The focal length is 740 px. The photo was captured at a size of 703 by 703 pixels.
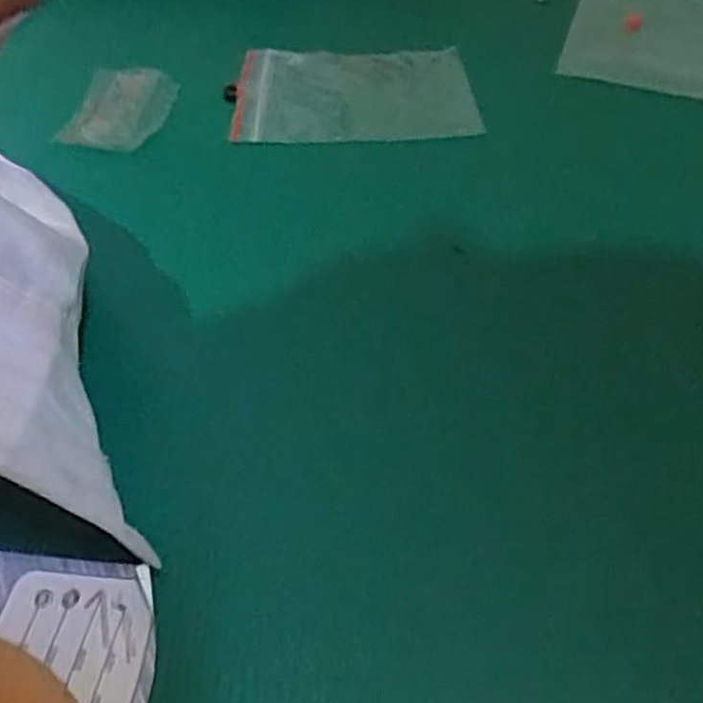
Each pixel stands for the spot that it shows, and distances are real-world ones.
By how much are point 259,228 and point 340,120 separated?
0.077 metres

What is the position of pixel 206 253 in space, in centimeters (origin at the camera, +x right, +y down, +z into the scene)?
(-5.8, -4.0, 30.1)

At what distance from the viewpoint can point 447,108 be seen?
0.348 metres

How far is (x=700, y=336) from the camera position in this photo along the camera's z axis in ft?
1.017

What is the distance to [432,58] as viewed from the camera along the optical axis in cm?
38.0

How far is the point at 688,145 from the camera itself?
0.338 metres

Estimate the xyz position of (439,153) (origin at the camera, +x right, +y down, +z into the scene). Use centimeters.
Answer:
(4.1, -9.2, 33.7)

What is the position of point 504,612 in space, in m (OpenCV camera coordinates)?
(0.066, 0.112, 0.316)

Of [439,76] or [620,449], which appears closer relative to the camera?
[620,449]

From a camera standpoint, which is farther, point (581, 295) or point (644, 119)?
point (644, 119)

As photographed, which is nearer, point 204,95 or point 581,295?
point 581,295

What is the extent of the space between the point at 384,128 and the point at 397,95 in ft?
0.084

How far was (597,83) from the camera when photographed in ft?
1.210

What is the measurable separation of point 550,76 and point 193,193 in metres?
0.201

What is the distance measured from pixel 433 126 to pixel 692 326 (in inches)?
5.89

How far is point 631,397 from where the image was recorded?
0.318 metres

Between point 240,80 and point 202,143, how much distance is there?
1.71 inches

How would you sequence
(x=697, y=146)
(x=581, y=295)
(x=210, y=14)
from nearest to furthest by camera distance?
1. (x=581, y=295)
2. (x=697, y=146)
3. (x=210, y=14)

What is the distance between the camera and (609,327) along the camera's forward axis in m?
0.309

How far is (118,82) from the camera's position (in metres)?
0.365

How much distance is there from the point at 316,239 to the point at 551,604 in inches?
7.35

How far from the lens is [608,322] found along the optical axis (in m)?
0.308

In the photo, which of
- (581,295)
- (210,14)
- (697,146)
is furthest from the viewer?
(210,14)
